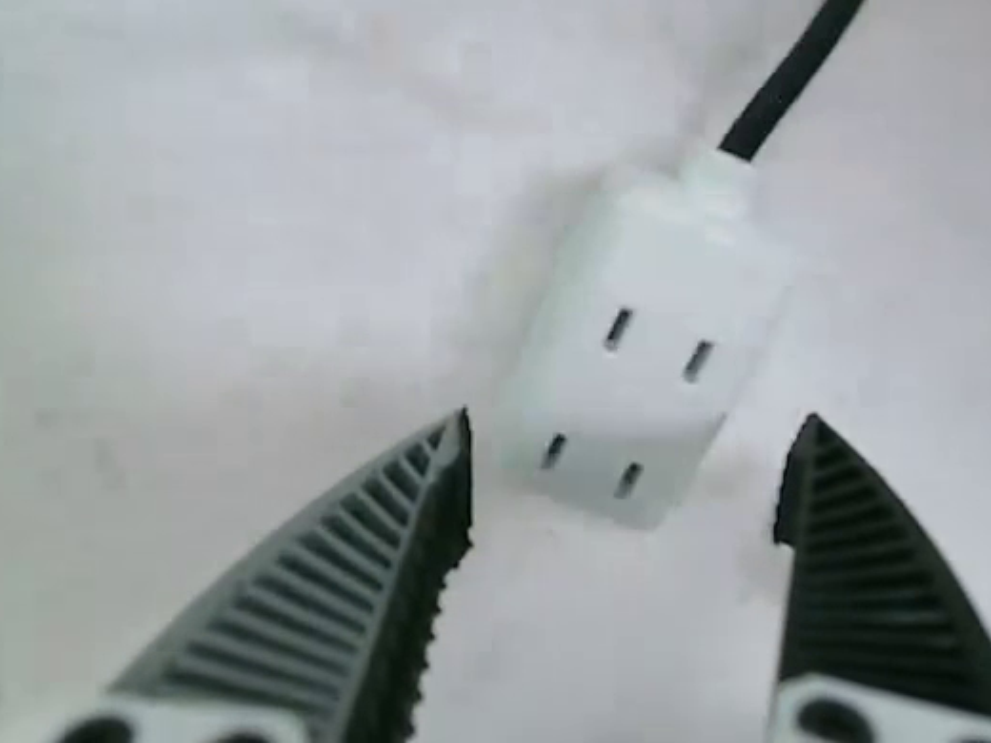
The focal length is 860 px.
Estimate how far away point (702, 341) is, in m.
0.121
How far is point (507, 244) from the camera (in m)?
0.136
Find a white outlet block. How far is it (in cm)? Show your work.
Location: (647, 338)
Endpoints: (573, 503), (726, 154)
Size in the image = sqrt((726 - 573)**2 + (503 - 154)**2) = 381 px
Real size ~ 5.7 cm
Depth = focal length * real size / size in the image = 860 * 5.7 / 381 = 12.9 cm
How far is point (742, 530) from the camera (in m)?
0.157
